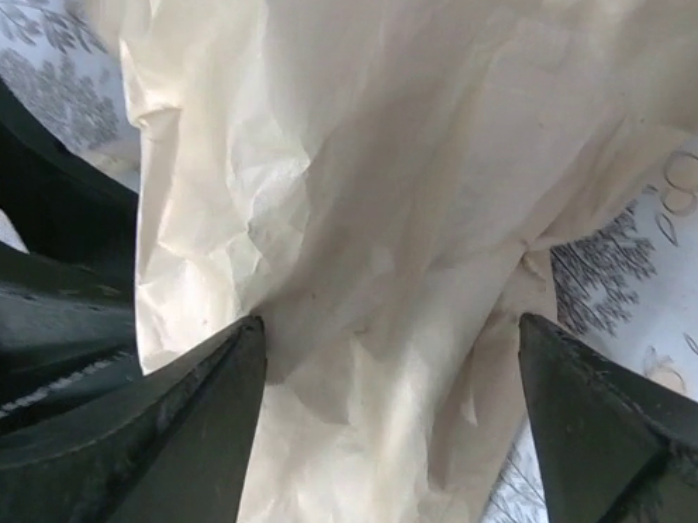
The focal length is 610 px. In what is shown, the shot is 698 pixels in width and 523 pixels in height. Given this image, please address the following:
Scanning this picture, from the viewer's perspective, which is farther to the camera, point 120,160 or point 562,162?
point 120,160

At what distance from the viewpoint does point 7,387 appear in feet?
0.589

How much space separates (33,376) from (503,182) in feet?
0.467

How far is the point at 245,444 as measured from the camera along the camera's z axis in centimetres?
13.1

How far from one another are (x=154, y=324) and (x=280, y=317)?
0.108ft

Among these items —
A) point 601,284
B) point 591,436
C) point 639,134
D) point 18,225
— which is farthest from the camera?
point 18,225

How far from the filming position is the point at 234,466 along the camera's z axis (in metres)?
0.123

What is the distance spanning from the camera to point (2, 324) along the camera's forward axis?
172 mm

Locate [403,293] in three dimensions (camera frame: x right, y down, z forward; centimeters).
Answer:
(1.4, 0.8, 15.8)

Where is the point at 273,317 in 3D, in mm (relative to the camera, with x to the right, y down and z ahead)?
(-19, 14, 155)

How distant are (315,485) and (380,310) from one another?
66 millimetres

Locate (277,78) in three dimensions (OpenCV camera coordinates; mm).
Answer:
(-15, -38, 128)

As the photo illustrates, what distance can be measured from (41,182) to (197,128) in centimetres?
9.1

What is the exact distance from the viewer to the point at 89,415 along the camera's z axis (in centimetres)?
8.9

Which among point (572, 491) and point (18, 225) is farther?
point (18, 225)

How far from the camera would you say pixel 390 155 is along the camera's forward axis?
143 millimetres

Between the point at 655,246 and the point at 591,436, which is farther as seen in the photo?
the point at 655,246

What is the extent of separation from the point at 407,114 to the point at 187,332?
0.253 feet

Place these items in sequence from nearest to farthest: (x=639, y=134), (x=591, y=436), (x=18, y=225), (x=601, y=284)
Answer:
(x=591, y=436)
(x=639, y=134)
(x=601, y=284)
(x=18, y=225)

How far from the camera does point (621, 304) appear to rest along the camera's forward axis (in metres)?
0.169

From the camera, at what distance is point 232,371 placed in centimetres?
12.0

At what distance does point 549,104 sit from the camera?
0.464ft

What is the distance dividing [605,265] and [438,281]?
0.174 feet
